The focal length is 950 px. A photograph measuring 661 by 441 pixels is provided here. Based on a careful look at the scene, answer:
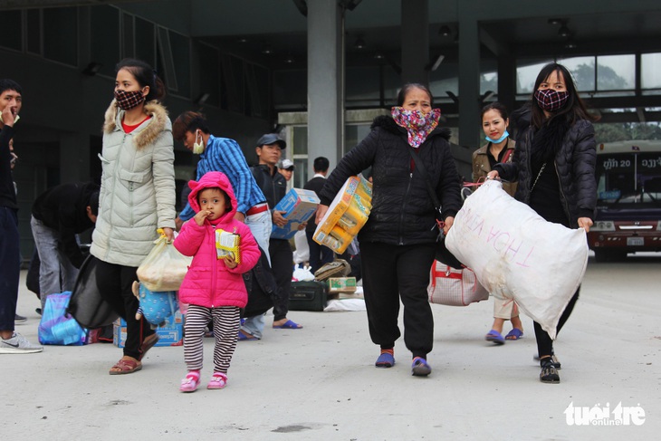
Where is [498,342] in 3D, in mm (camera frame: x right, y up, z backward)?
(1464, -1065, -8273)

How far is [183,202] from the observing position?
10688mm

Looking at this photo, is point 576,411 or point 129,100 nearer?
point 576,411

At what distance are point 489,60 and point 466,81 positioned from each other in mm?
6770

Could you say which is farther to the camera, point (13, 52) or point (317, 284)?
point (13, 52)

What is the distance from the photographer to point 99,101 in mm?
25344

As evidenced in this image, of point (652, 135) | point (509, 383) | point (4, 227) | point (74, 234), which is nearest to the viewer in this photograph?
point (509, 383)

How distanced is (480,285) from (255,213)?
2136mm

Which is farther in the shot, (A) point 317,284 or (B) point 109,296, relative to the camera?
(A) point 317,284

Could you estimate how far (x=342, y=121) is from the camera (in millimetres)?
19141

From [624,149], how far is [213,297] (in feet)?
65.2

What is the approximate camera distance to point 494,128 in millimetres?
8461

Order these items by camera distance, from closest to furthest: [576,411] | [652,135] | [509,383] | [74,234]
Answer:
[576,411], [509,383], [74,234], [652,135]

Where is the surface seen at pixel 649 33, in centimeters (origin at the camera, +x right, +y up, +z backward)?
(1115, 651, -3316)

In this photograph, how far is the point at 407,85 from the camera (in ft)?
22.7

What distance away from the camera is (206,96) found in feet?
99.5

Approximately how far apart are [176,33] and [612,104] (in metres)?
16.3

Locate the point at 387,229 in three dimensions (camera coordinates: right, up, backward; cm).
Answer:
(40, -6, -658)

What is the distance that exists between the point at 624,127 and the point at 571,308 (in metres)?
32.8

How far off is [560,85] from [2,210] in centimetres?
443

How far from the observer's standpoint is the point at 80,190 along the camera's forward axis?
920cm

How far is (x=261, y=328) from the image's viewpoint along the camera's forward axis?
8883 millimetres

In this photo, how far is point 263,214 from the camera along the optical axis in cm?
869
